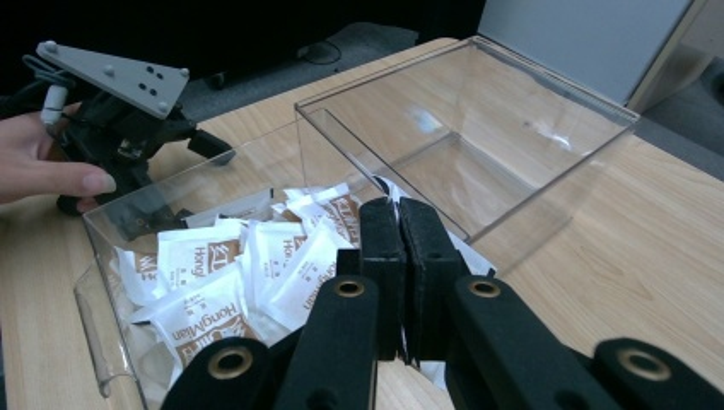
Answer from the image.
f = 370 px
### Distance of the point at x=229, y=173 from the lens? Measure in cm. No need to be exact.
The point at x=229, y=173 sits about 27cm away.

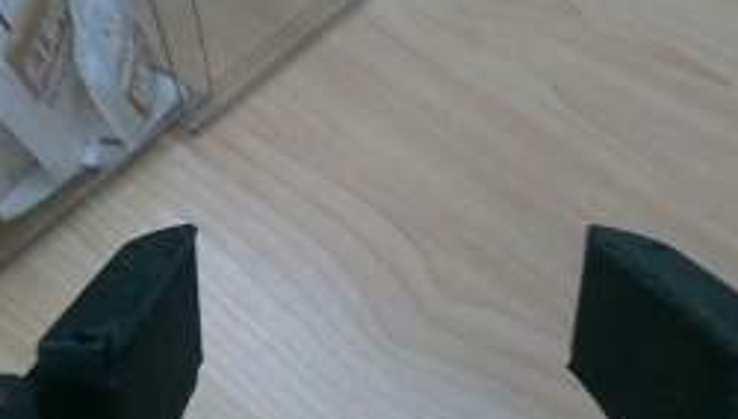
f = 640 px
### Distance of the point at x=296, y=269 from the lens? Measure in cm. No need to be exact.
The point at x=296, y=269 sits about 23cm away.

